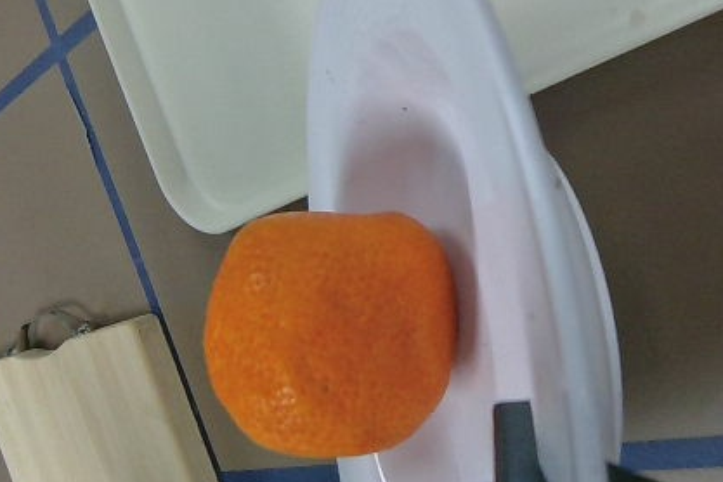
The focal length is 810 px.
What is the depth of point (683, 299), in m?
0.233
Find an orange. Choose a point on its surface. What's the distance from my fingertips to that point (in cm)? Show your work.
Where the fingertips would meet: at (541, 453), depth ≈ 16.0 cm
Orange: at (330, 323), depth ≈ 18.6 cm
Forward = object depth - fingertip depth = 18.6 - 16.0 = 2.6 cm
Right of the fingertips ≈ -4.7 cm
Down from the fingertips ≈ -2.1 cm
Total distance = sqrt(forward^2 + right^2 + down^2) = sqrt(2.6^2 + (-4.7)^2 + (-2.1)^2) = 5.8 cm
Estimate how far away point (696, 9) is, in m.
0.211
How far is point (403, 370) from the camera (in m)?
0.194
